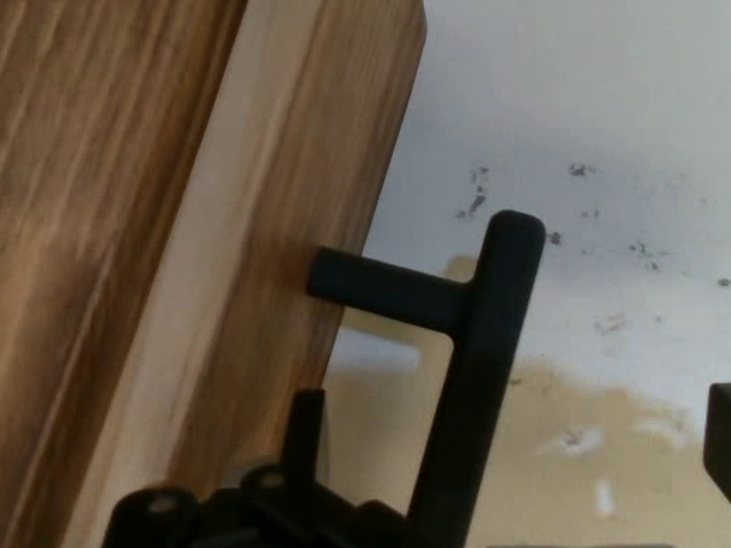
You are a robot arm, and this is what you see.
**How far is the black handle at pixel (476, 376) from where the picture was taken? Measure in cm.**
21.3 cm

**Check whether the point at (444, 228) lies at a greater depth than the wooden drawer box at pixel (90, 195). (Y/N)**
Y

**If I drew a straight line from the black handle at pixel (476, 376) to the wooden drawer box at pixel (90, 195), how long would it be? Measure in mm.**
103 mm

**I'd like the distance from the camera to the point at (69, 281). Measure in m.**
0.161 m

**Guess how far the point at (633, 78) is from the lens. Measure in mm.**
293 mm

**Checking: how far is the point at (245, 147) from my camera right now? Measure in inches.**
7.0 in

